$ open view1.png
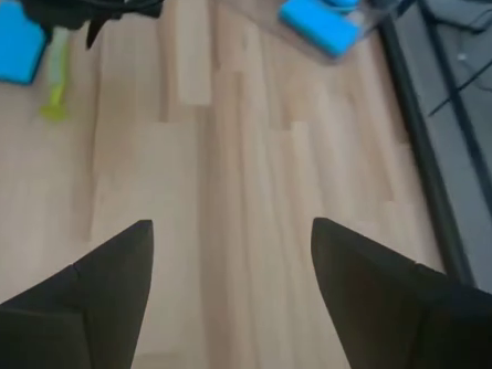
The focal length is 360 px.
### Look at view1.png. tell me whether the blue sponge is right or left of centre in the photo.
left

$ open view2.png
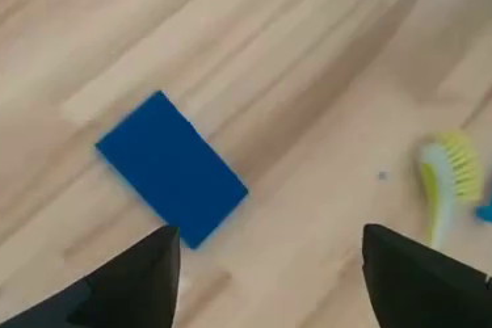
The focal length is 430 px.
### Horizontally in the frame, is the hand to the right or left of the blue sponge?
right

